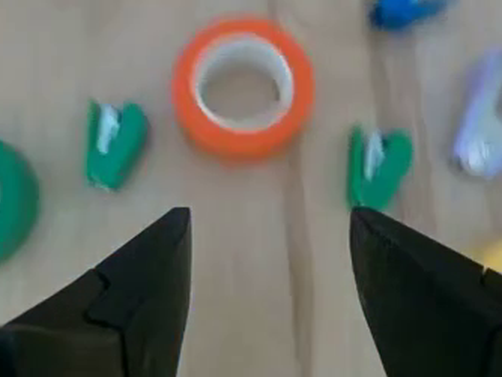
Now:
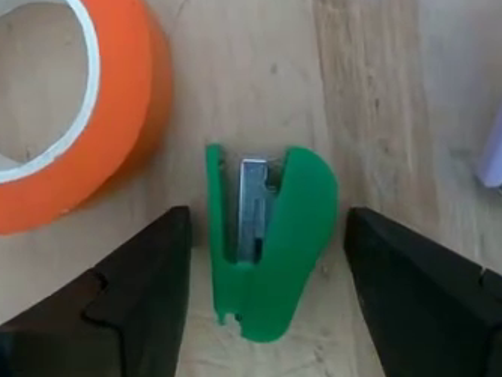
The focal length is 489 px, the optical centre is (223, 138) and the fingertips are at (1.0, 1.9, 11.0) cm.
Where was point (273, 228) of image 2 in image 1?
[381, 168]
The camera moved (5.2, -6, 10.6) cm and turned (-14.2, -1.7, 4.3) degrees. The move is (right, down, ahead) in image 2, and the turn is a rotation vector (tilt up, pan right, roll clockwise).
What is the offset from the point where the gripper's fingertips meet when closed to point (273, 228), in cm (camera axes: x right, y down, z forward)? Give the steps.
Same point in image 1: (381, 168)
Lens distortion: small
Corrected for the turn = (381, 168) rotated by (14.2, 1.7, -4.3) degrees = (398, 32)
Disparity in y = 32 - 228 = -196 px
Pixels from centre = 32 - 138 = -106 px
Depth = (focal length × move down - pixels from centre × move ahead) / disparity = (489 × (-6) - (-106) × 10.6) / (-196) = (-2934 - (-1123.6)) / (-196) = -1810.4 / (-196) = 9.2 cm
Right of the camera = (x - centre x) × depth / focal length = (273 - 223) × 9.2 / 489 = 0.9 cm
Down from the camera = (y - centre y) × depth / focal length = (228 - 138) × 9.2 / 489 = 1.7 cm
From the fingertips = (right, down, depth) - fingertips = (0.9, 1.7, 9.2) - (1.0, 1.9, 11.0) = (-0.1, -0.2, -1.8) cm
Is that point where the fingertips would close? yes
